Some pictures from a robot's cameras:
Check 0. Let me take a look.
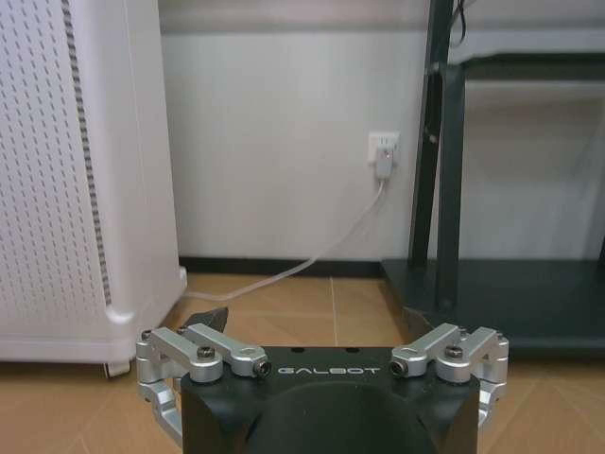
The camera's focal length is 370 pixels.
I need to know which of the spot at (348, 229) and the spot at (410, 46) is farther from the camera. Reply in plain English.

In terms of distance to the camera, between the spot at (348, 229) and the spot at (410, 46) the larger belongs to the spot at (348, 229).

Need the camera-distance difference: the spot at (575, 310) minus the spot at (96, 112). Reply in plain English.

The range offset of the spot at (575, 310) beyond the spot at (96, 112) is 238 mm.

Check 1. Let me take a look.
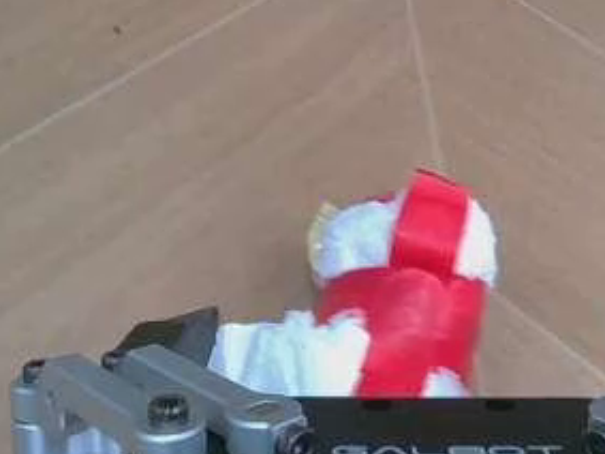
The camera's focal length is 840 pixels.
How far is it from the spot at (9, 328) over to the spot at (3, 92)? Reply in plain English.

Between the spot at (9, 328) and the spot at (3, 92), the distance is 96 mm.

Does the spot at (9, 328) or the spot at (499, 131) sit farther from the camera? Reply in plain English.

Ranking the spot at (9, 328) and the spot at (499, 131) by depth, the farther comes out as the spot at (499, 131).

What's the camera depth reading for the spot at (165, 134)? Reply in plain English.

From the viewpoint of this photo, the spot at (165, 134) is 305 mm away.

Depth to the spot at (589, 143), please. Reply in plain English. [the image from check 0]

The camera depth at the spot at (589, 143) is 1002 mm.

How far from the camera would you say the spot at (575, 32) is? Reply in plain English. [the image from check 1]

Looking through the camera, the spot at (575, 32) is about 368 mm away.

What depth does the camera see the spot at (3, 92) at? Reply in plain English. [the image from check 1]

In camera coordinates, the spot at (3, 92) has a depth of 309 mm.

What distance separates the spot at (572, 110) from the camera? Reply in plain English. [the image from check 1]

The estimated depth of the spot at (572, 110) from the camera is 337 mm.

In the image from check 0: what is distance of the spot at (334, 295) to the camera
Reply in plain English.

The distance from the camera to the spot at (334, 295) is 1029 mm.

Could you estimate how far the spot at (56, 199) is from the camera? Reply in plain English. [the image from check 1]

Seen from the camera, the spot at (56, 199) lies at a depth of 284 mm.

